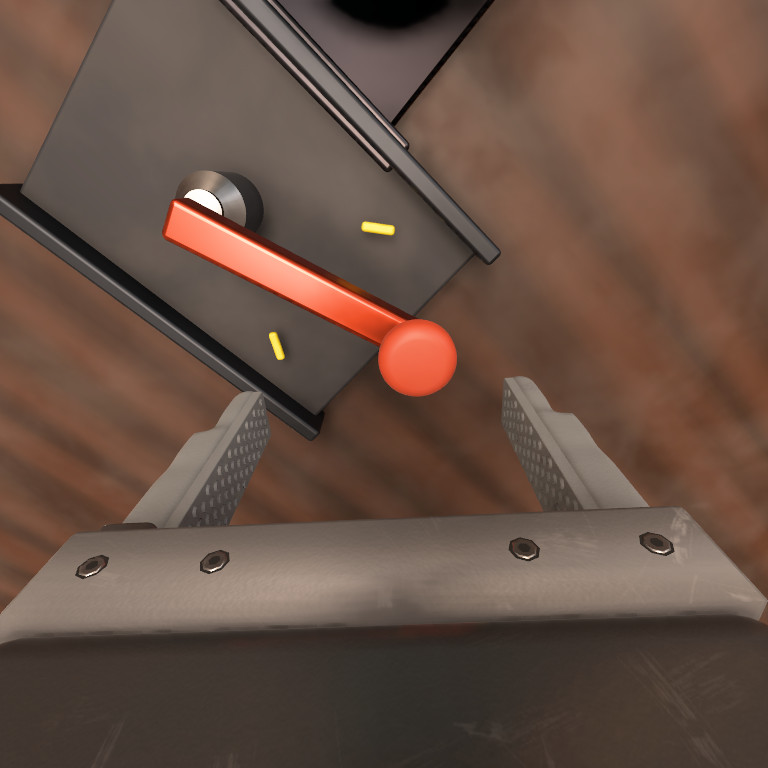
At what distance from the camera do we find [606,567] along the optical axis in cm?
6.3

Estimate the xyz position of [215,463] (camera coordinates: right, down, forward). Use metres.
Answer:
(-0.047, 0.022, 0.118)

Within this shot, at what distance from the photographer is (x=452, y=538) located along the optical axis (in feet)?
0.23

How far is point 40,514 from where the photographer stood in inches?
10.46

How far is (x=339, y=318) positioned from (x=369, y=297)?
12mm

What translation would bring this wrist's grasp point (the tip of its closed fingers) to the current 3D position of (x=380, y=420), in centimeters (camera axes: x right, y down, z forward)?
(-0.2, 1.1, 6.8)

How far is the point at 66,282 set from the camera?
201 mm

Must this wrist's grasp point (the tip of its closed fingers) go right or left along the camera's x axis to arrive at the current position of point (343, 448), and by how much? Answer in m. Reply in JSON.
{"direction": "left", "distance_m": 0.023}

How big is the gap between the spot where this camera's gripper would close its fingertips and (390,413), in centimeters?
6.7

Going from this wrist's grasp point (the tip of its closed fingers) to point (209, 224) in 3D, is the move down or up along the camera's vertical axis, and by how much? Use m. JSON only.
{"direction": "up", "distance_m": 0.056}

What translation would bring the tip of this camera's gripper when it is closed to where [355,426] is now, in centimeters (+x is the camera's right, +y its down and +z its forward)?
(-1.6, 1.5, 7.0)

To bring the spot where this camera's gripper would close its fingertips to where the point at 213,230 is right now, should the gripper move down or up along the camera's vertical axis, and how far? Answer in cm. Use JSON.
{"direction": "up", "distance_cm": 5.4}

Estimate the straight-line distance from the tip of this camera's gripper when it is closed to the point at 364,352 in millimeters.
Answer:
49

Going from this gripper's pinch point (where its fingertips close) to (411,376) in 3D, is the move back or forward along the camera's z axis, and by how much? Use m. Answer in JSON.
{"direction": "back", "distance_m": 0.037}

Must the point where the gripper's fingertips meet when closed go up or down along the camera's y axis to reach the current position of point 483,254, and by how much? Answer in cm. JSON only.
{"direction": "up", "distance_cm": 6.2}

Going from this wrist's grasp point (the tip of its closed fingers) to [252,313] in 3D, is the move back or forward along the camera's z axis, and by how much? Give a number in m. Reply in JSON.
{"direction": "forward", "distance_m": 0.034}

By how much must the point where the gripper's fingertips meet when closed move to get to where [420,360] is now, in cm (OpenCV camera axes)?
(1.1, -1.6, -3.9)

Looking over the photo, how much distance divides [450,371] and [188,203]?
0.09m

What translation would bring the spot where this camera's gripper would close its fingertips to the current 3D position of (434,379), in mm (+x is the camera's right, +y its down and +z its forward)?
(15, -10, -37)
